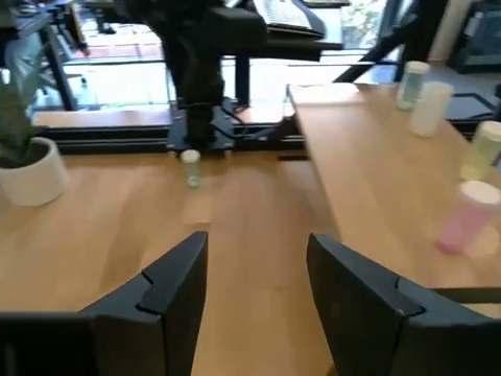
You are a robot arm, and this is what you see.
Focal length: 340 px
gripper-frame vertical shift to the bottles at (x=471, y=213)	Down: 46 millimetres.
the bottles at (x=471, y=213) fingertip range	224 millimetres.
